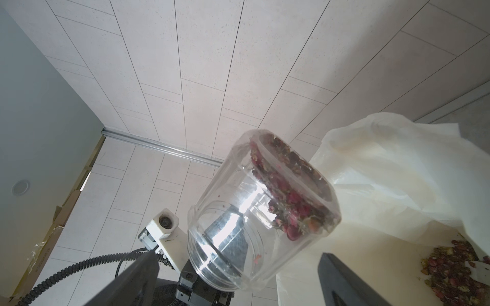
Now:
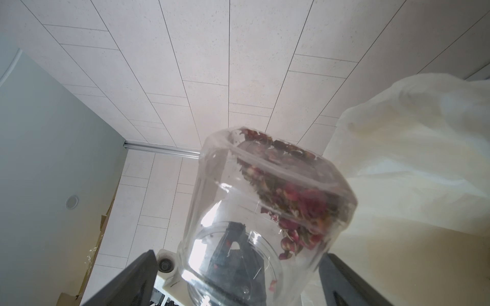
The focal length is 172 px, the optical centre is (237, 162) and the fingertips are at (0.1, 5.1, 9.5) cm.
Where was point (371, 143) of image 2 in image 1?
[347, 159]
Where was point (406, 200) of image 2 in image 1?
[366, 209]
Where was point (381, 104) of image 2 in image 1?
[358, 129]
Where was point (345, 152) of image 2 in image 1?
[326, 164]
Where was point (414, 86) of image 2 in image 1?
[381, 120]
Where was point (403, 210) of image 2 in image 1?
[363, 218]
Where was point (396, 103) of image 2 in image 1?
[369, 130]
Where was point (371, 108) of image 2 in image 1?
[350, 131]
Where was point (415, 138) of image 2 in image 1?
[378, 159]
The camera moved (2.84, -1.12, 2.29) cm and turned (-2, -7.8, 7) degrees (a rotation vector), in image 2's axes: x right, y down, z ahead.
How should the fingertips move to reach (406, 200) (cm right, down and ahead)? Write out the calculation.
In image 1: (366, 209)
Lens distortion: small, but non-square pixels can throw off triangulation
Depth ≈ 21.0 cm
Right of the camera ≈ 20.8 cm
Down from the camera ≈ 4.3 cm
From the fingertips = (right, down, depth) - fingertips = (20.8, 4.3, 21.0) - (0.1, 5.1, 9.5) = (20.7, -0.8, 11.5) cm
Is that point where the fingertips would close? no
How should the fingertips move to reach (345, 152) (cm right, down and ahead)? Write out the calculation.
In image 1: (326, 164)
Lens distortion: small
With the camera's turn undone = (326, 164) rotated by (2, 7.8, -7) degrees = (357, 145)
Parallax in x = 357 - 345 = 12 px
Pixels from centre = 357 - 237 = 120 px
Depth = (focal length * move right - pixels from centre * move ahead) / parallax = (172 * 2.84 - 120 * 2.29) / 12 = (488.48 - 274.8) / 12 = 213.68 / 12 = 17.8 cm
Right of the camera ≈ 11.3 cm
Down from the camera ≈ -0.9 cm
From the fingertips = (right, down, depth) - fingertips = (11.3, -0.9, 17.8) - (0.1, 5.1, 9.5) = (11.2, -6.0, 8.3) cm
Is that point where the fingertips would close? no
